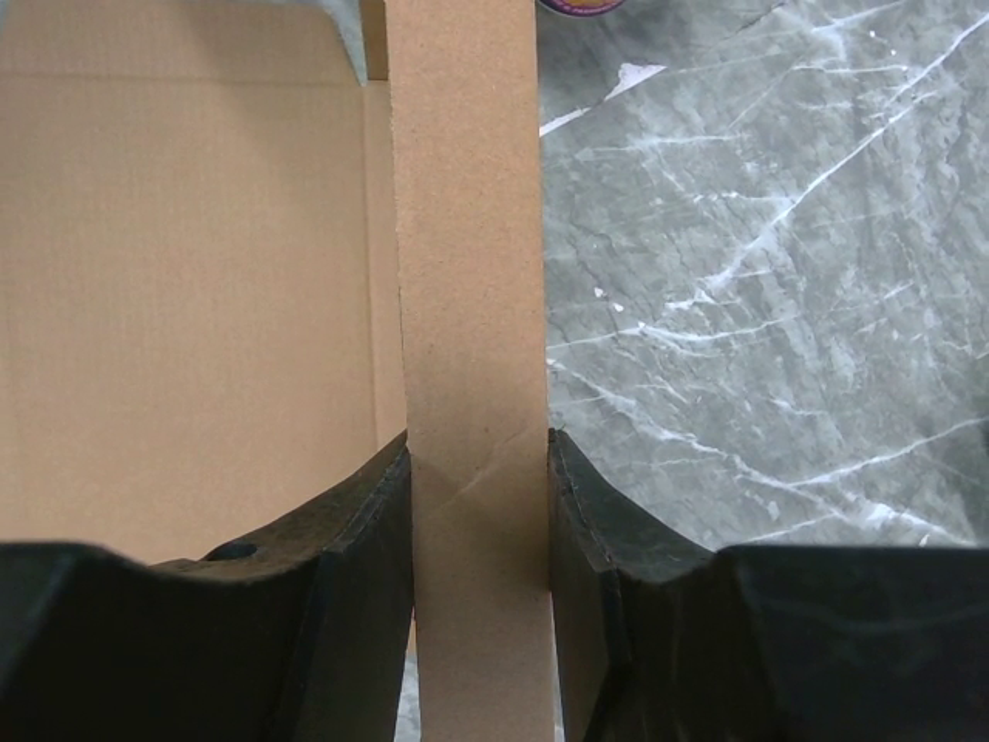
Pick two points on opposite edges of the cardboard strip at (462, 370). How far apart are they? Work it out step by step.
True size: about 2.8 cm
Opposite edges: (405, 373), (542, 367)
Size in the image = sqrt((542 - 405)^2 + (373 - 367)^2) = 137 px
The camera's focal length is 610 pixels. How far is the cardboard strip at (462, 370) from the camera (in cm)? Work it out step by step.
Distance = focal length * true size / size in the image = 610 * 2.8 / 137 = 12.5 cm
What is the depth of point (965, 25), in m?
0.271
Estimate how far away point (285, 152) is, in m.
0.234
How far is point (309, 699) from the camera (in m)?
0.064
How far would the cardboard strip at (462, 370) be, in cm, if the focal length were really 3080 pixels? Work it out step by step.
Distance = focal length * true size / size in the image = 3080 * 2.8 / 137 = 62.9 cm
